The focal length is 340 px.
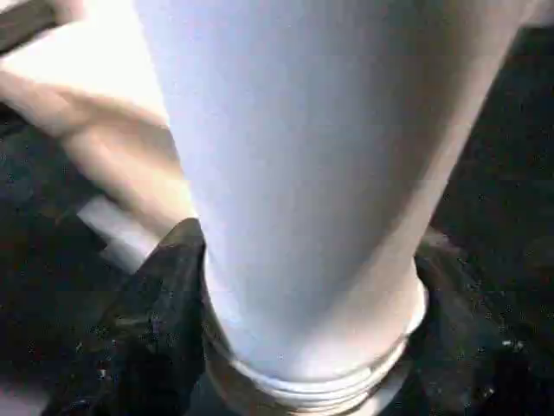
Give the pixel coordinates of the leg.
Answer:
(304, 129)

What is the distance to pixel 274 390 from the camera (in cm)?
8.0
